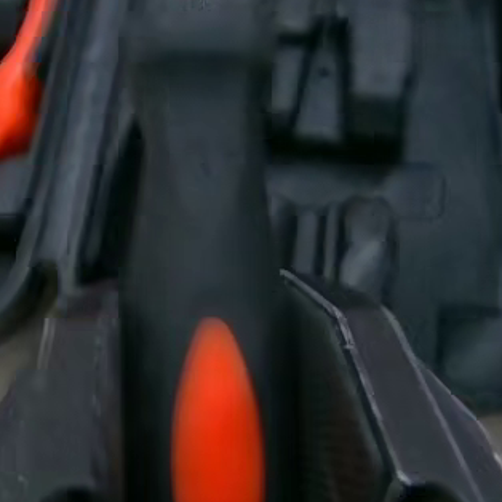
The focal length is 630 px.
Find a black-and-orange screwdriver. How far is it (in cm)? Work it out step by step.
Location: (202, 426)
Opposite edges: (122, 321), (287, 316)
Size in the image = √((287 − 122)² + (321 − 316)²) = 165 px
Real size ≈ 2.1 cm
Distance from the camera = focal length × real size / size in the image = 630 × 2.1 / 165 = 8.0 cm
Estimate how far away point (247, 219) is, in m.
0.081
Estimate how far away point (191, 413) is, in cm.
7.4
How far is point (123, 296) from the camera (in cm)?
8.1
